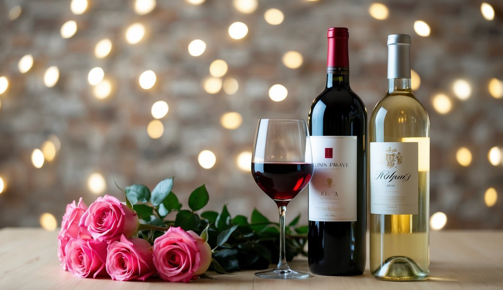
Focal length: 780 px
Q1. How broad is the red wine bottle at x=338, y=170 in centimetres? Reply in plain English.
A1. About 6.5 centimeters across.

Q2. The red wine bottle at x=338, y=170 — real length in centimetres? Reply in plain English.
A2. About 30.6 centimeters.

Q3. Please give distance of the white wine bottle at x=398, y=175 from the wine glass at x=282, y=173. [centimetres] Reply in plain English.
A3. 14.0 centimeters or so.

